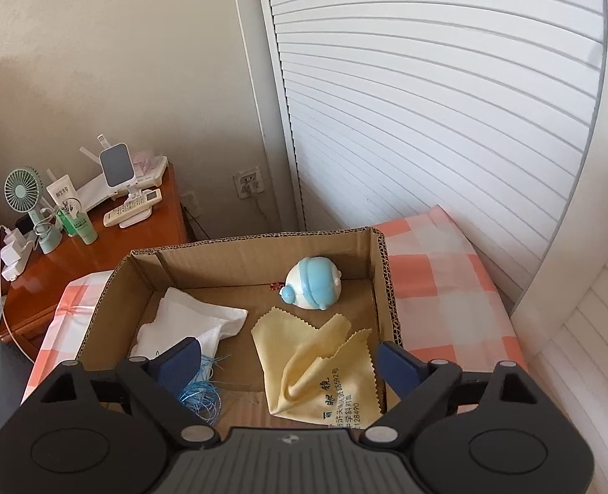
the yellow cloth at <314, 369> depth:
19.2 centimetres
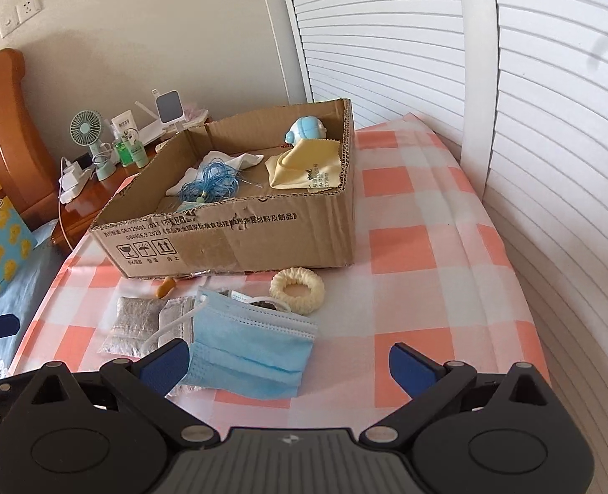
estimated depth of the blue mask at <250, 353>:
17.3 centimetres
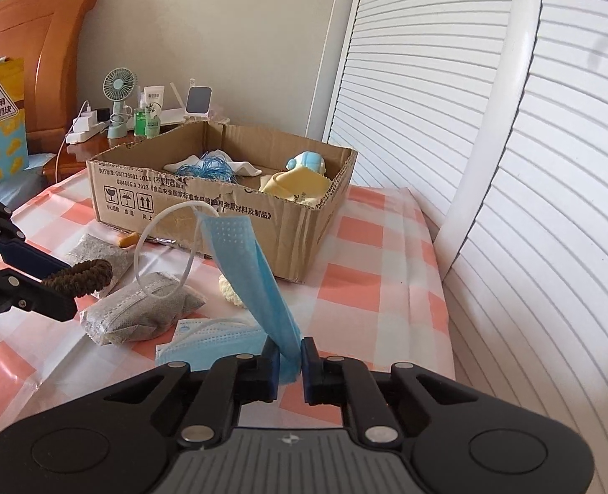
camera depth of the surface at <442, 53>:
43.6 centimetres
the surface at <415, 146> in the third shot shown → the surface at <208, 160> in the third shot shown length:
37.7 centimetres
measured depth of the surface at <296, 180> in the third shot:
36.1 centimetres
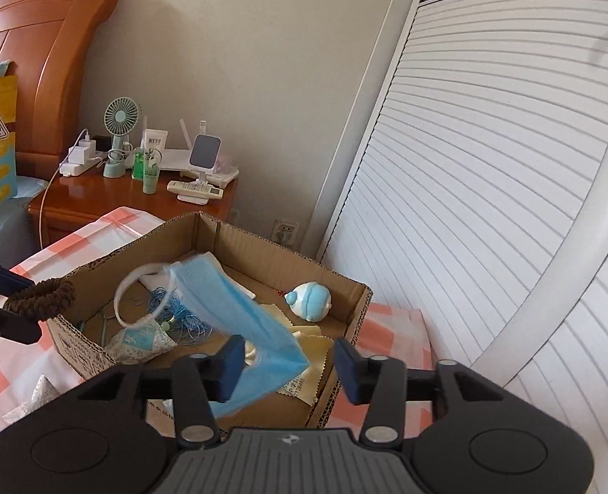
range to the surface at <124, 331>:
24.4 centimetres
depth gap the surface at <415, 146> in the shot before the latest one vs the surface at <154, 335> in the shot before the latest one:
34.2 centimetres
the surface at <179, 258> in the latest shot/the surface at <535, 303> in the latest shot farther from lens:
The surface at <179, 258> in the latest shot
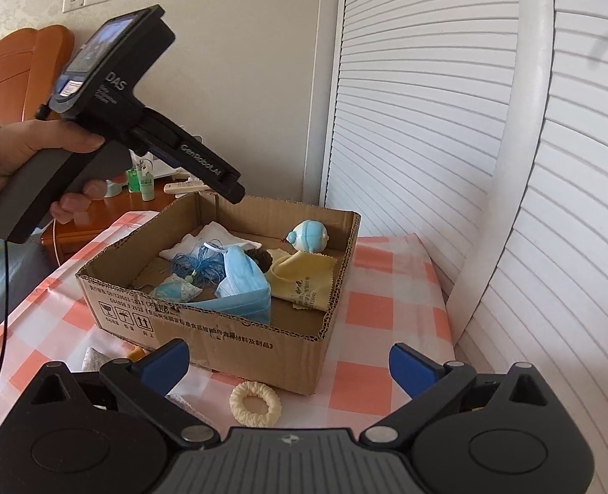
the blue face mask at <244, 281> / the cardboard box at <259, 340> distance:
8.3 centimetres
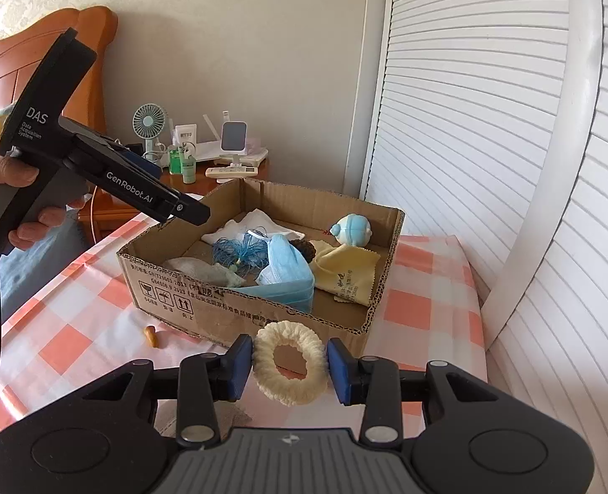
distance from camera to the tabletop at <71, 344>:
26.2 centimetres
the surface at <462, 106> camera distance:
47.1 centimetres
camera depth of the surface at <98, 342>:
27.1 centimetres
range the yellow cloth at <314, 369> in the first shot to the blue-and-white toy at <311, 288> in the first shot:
7.8 centimetres
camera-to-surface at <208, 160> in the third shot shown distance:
38.0 centimetres
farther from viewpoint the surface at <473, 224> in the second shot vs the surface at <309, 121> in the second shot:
The surface at <309, 121> in the second shot
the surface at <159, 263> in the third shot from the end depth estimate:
36.3 centimetres
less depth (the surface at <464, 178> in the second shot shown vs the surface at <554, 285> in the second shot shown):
The surface at <554, 285> in the second shot shown
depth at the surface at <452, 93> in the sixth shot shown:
49.5 centimetres
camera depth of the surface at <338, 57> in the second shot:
66.5 centimetres
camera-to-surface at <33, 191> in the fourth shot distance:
56.8 centimetres
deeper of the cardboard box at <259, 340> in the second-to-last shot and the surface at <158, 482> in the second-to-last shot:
The cardboard box at <259, 340> in the second-to-last shot
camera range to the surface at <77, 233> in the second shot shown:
60.0 centimetres
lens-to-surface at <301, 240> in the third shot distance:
25.0 centimetres
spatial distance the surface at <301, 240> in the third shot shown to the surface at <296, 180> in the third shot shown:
13.3 centimetres
